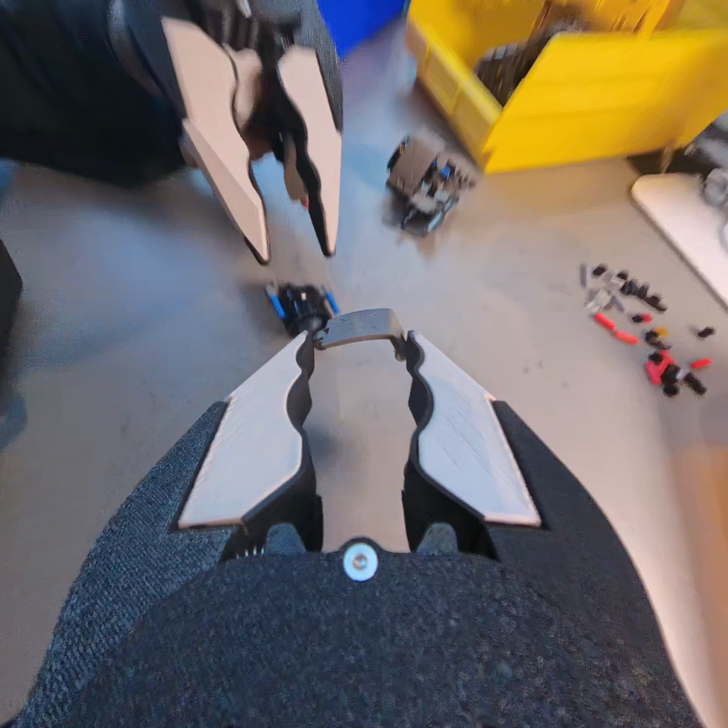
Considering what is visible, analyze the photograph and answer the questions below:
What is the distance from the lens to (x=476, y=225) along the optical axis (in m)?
0.270

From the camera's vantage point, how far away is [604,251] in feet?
0.885

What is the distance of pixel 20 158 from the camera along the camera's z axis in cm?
24.7

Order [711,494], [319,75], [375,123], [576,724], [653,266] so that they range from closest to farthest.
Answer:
1. [576,724]
2. [319,75]
3. [711,494]
4. [653,266]
5. [375,123]

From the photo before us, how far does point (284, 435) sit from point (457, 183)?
275mm

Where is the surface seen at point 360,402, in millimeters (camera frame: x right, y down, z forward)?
(-2, 24, 193)

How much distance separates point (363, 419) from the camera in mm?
188

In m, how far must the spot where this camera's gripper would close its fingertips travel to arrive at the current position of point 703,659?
0.235

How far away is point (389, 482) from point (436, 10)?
0.473 meters

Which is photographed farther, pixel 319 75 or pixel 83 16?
pixel 83 16

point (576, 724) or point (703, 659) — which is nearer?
point (576, 724)

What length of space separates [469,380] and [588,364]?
6.77 inches

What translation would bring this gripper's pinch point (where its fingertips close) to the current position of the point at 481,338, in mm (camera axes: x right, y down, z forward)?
(85, -4, 68)

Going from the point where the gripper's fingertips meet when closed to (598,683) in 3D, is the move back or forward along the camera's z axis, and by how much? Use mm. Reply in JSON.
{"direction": "back", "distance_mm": 113}

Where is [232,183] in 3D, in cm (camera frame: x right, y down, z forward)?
(-6.1, -8.4, 14.2)

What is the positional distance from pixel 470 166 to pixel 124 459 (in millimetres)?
373

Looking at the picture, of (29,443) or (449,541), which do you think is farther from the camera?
(29,443)

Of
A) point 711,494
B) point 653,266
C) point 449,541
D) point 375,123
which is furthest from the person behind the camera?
point 375,123

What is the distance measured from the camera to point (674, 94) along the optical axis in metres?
0.275

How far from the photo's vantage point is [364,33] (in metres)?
0.389

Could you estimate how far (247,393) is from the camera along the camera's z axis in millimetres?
95

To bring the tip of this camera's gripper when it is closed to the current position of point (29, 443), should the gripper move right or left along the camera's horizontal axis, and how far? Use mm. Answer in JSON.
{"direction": "left", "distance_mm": 182}

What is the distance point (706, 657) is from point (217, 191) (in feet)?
1.095

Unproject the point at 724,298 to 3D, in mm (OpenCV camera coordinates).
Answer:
(299, -55, 254)

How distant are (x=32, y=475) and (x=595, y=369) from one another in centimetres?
34.8

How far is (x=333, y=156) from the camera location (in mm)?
165

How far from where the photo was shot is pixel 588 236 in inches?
10.89
